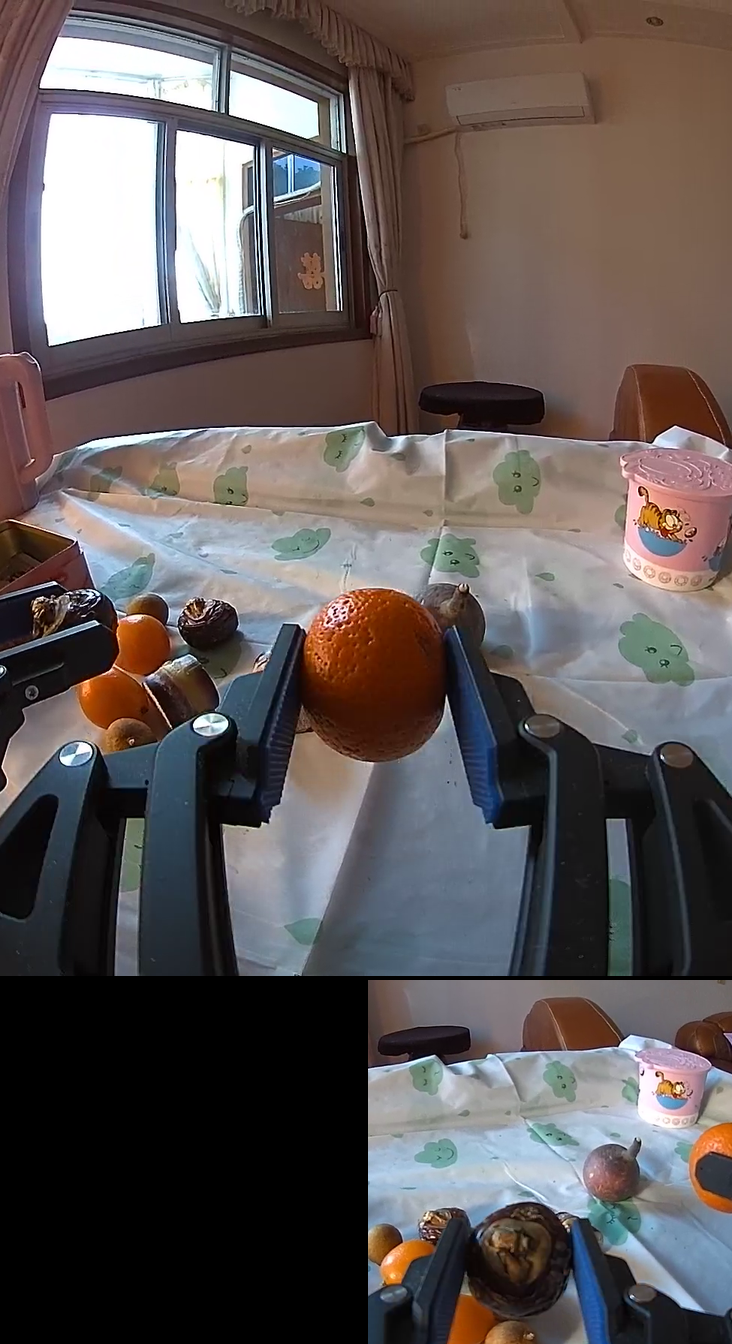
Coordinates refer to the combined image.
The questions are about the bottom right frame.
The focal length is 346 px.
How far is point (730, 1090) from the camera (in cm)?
41.6
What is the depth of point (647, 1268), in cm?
20.3
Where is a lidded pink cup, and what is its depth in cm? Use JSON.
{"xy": [672, 1089], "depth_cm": 38.6}
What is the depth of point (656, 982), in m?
2.259
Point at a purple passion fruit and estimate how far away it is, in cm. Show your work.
Location: (611, 1176)
Opposite edges: (609, 1202), (612, 1143)
Apparent size = √((612 − 609)² + (1202 − 1143)²) = 59 px
Actual size ≈ 4.7 cm
Distance = focal length × actual size / apparent size = 346 × 4.7 / 59 = 27.6 cm
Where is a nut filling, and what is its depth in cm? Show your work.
Location: (519, 1261)
Opposite edges: (481, 1248), (548, 1257)
Apparent size = √((548 − 481)² + (1257 − 1248)²) = 68 px
Actual size ≈ 2.1 cm
Distance = focal length × actual size / apparent size = 346 × 2.1 / 68 = 10.7 cm
